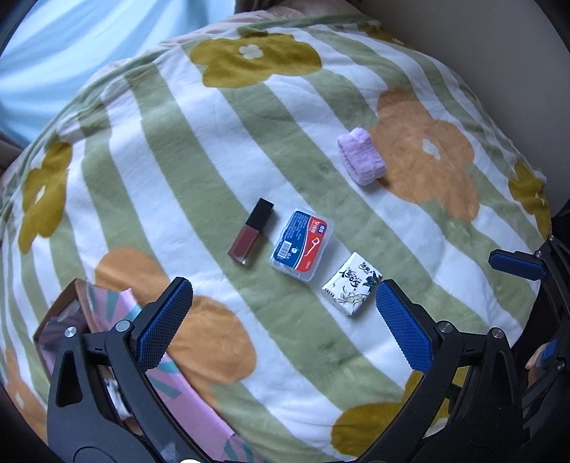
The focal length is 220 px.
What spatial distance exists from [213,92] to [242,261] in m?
0.271

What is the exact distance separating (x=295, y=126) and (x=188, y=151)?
0.541 feet

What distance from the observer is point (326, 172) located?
30.6 centimetres

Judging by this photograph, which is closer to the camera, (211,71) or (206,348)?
(206,348)

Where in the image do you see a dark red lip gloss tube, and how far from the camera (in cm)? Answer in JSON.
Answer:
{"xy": [251, 232], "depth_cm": 25.9}

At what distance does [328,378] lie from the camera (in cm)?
21.0

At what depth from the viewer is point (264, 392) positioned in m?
0.202

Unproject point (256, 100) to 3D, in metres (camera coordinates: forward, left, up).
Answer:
(0.307, 0.044, 0.185)

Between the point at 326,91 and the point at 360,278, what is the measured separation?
298 mm

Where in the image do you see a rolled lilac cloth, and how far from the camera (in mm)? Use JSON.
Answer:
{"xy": [361, 155], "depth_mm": 281}

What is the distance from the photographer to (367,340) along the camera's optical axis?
0.743 feet

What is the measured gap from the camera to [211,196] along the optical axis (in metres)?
0.282

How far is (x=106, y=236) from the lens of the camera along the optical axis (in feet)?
0.814

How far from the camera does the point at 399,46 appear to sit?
0.365 m

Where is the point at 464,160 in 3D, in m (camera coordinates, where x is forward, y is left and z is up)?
(0.320, -0.360, 0.118)

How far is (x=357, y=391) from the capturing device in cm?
19.2

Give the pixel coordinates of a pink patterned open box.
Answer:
(107, 321)

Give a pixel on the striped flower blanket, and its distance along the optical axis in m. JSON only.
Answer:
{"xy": [200, 150], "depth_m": 0.292}

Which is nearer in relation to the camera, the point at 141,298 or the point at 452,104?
the point at 141,298

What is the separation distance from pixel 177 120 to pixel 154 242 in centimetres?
18.6
